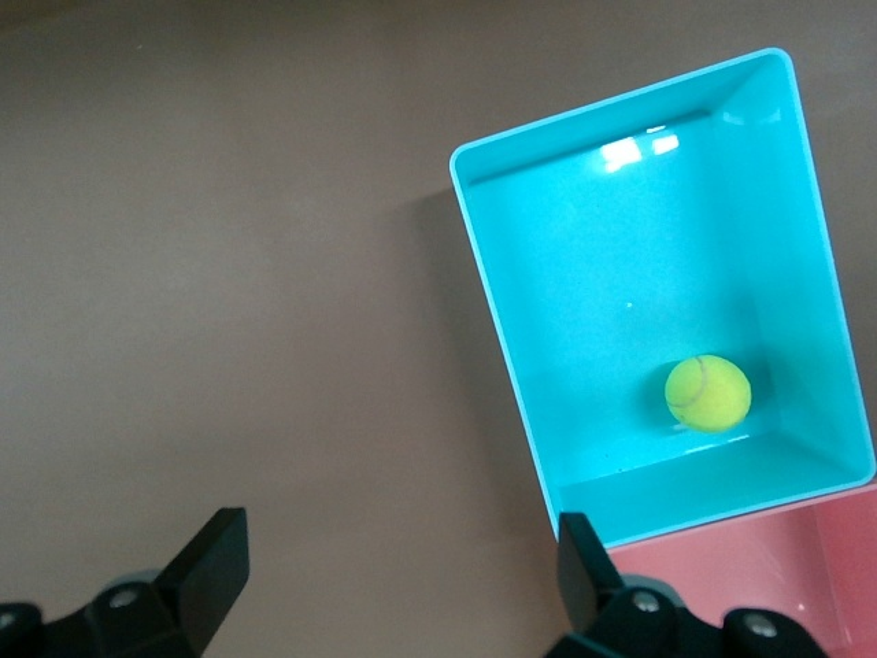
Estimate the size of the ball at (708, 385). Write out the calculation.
Real size: about 6.3 cm
Edge pixels: (708, 355), (708, 432)
Size in the image = 432 - 355 = 77 px
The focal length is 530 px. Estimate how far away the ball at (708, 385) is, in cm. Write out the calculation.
Depth = focal length * real size / size in the image = 530 * 6.3 / 77 = 43.4 cm
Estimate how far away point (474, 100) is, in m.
0.465
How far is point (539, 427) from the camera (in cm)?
49.5
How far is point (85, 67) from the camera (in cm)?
47.8
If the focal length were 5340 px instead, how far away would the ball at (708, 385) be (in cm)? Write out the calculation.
Depth = focal length * real size / size in the image = 5340 * 6.3 / 77 = 436.9 cm
